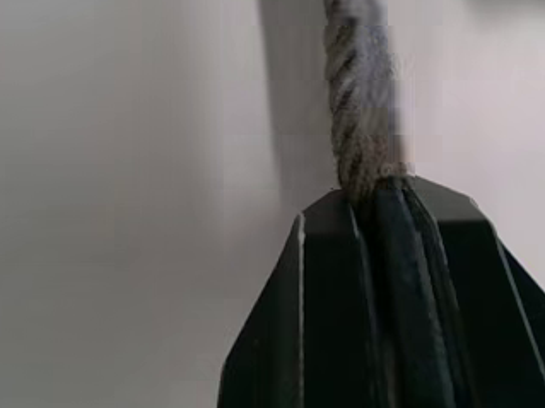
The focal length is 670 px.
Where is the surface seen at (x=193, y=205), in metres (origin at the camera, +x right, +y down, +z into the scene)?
(-0.014, 0.000, 0.121)

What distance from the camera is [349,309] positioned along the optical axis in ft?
0.210

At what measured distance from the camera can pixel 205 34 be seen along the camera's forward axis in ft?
0.397

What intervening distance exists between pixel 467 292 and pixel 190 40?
7.6 centimetres

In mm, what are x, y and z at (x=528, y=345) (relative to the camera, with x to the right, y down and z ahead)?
(23, 13, 61)

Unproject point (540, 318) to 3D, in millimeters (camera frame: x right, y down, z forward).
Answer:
(26, 11, 63)

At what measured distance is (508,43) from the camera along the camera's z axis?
127mm

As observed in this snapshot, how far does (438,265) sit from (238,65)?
0.066 meters

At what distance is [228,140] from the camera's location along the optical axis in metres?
0.121

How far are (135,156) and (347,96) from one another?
47mm

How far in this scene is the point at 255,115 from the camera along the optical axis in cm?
12.1

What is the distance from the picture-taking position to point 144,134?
4.76 inches

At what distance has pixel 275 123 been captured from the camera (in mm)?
121

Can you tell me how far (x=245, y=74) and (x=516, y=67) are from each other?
53 mm

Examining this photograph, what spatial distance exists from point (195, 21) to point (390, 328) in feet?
0.247

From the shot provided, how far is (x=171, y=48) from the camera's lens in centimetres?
12.1

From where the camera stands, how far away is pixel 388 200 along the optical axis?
78 mm

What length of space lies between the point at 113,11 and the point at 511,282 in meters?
0.087
